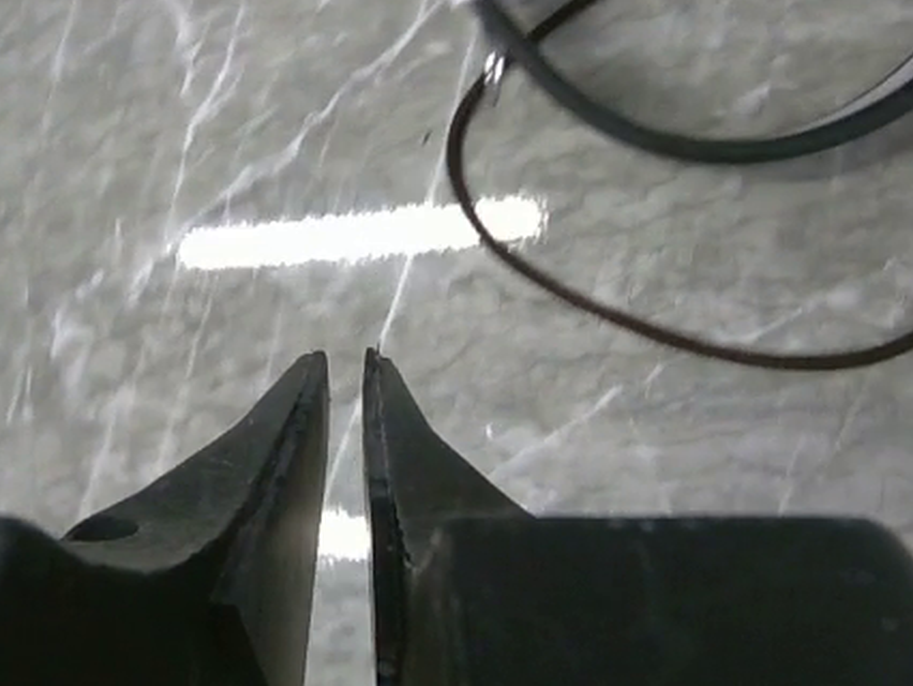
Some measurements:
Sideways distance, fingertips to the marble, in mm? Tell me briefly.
Approximately 125 millimetres to the left.
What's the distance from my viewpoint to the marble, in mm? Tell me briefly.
I'd say 367 millimetres.
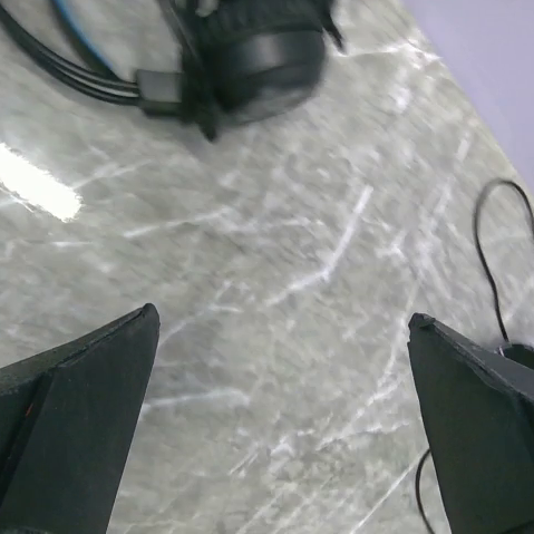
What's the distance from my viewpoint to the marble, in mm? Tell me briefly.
I'd say 378 millimetres.
